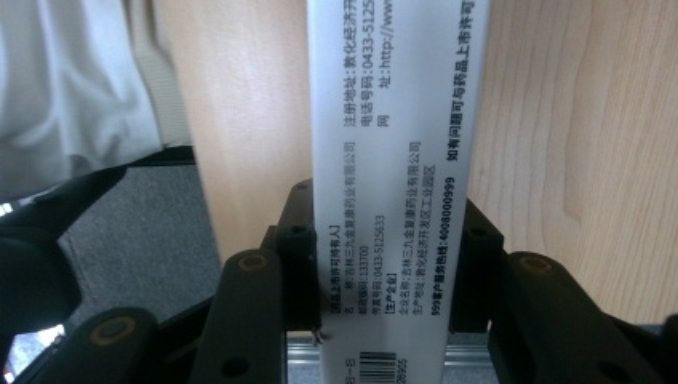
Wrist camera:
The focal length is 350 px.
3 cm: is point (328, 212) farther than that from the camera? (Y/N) Y
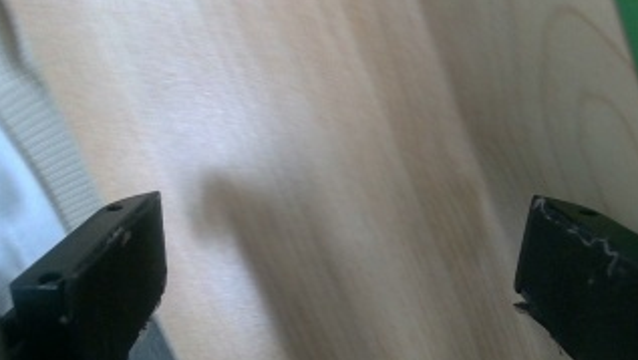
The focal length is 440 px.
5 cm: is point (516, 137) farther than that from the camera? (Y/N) Y
